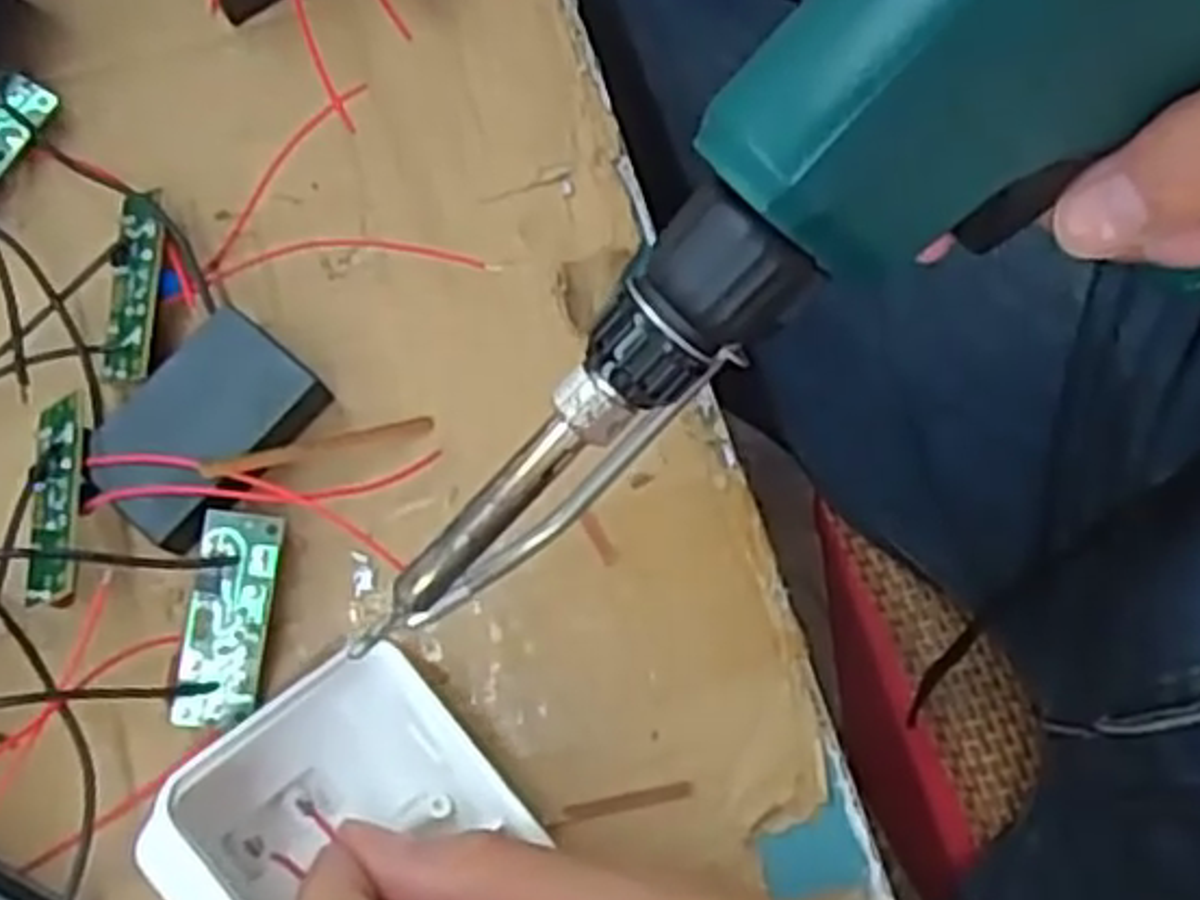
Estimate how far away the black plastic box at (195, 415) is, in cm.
28.9
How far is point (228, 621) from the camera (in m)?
0.27
